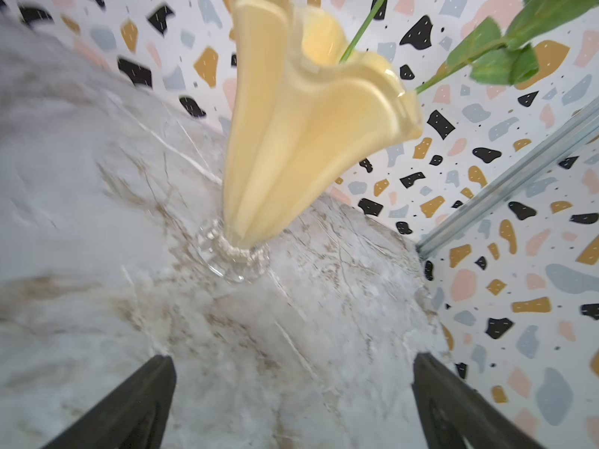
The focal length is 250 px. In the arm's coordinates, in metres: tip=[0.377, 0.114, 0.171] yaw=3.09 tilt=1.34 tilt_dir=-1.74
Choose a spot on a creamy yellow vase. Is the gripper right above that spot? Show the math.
Creamy yellow vase: at (320, 111)
Where the gripper would land: (199, 444)
Gap right in the image ≈ -0.013 m (as if seen from straight overhead; perspective puts the point's pixel right of the landing spot)
Gap up in the image ≈ 0.101 m
Image right, in the arm's axes = (cos(yaw), sin(yaw)) = (cos(3.09), sin(3.09)) = (-0.999, 0.052)
Image up, in the arm's axes = (-sin(yaw), cos(yaw)) = (-0.052, -0.999)
Move = gap right × image right + gap up × image up = -0.013 × (-0.999, 0.052) + 0.101 × (-0.052, -0.999) = (0.008, -0.102) m
New position = tip + move = (0.377, 0.114) + (0.008, -0.102) = (0.385, 0.012) m
Distance to move = √(0.008² + (-0.102)²) = 0.102 m
Lined up (within 0.02 m)? 0.102 ≥ 0.02, so no
